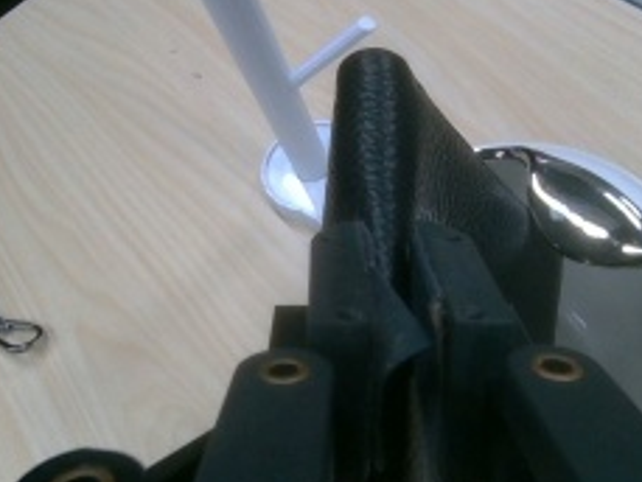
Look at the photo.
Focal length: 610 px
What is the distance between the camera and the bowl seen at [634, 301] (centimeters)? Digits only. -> 17.4
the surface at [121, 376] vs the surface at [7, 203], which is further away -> surface at [7, 203]
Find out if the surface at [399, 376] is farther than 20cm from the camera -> No
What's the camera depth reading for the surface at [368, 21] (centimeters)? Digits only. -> 23.7
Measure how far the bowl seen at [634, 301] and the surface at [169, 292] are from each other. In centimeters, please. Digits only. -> 23.7
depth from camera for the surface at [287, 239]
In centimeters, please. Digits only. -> 32.9
